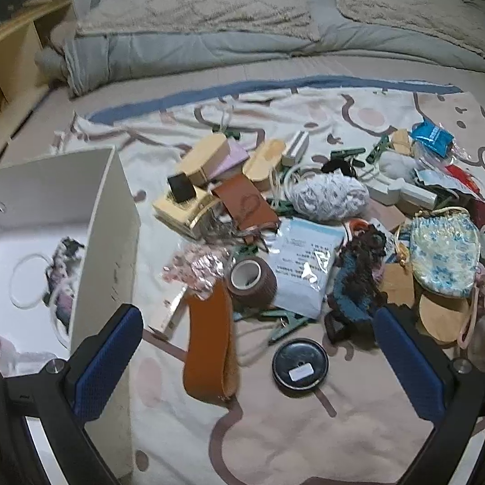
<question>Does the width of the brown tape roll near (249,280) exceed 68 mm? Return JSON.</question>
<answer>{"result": false}</answer>
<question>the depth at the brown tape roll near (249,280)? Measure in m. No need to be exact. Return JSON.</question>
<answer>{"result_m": 0.24}</answer>
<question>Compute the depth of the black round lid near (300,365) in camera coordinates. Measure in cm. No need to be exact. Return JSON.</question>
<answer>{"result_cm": 21}</answer>
